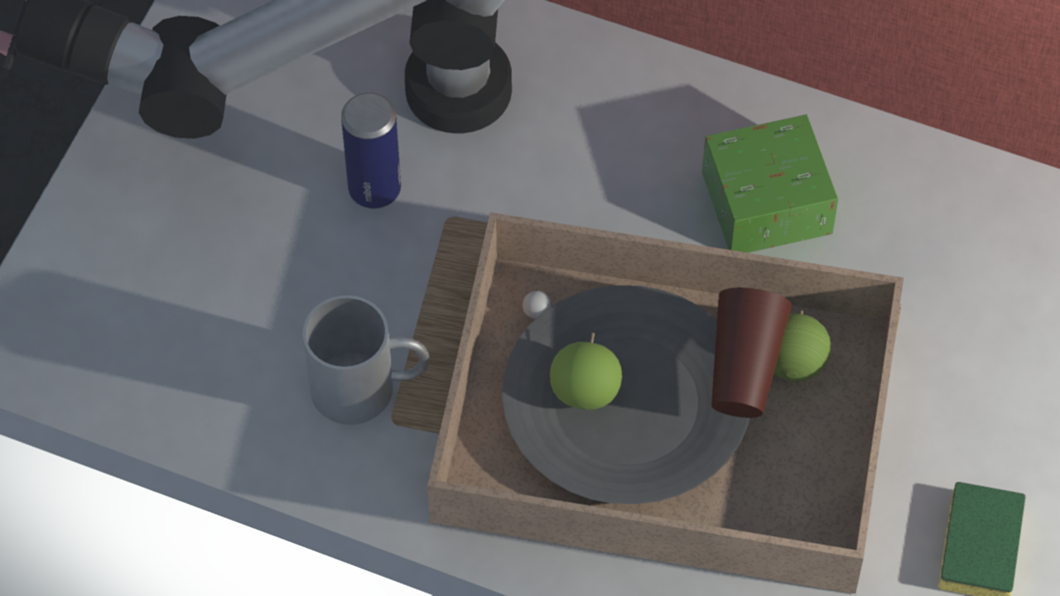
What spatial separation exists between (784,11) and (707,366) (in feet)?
1.67

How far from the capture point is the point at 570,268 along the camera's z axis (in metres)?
2.91

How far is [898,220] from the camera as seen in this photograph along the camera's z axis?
116.05 inches

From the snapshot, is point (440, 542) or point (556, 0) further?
point (556, 0)

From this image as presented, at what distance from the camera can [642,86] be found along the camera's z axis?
3030mm

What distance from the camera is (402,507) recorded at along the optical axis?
2.79m

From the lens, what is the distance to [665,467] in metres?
2.79

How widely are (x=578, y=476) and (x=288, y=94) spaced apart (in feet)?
1.75

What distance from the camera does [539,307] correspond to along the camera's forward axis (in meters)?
2.86

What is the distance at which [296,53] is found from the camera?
112.30 inches

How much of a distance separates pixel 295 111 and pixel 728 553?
666 mm

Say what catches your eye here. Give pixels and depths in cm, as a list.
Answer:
- bulb [536, 304]: 286.3 cm
- cup [747, 349]: 275.0 cm

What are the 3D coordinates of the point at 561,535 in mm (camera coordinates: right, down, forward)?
(29, 220, 2749)

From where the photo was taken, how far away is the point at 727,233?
114.80 inches

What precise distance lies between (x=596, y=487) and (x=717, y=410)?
0.13 metres

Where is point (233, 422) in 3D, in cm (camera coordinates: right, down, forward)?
(-28.2, 11.9, 283.3)

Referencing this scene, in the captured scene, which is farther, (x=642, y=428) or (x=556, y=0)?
(x=556, y=0)

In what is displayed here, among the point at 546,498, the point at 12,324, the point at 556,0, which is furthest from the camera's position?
the point at 556,0
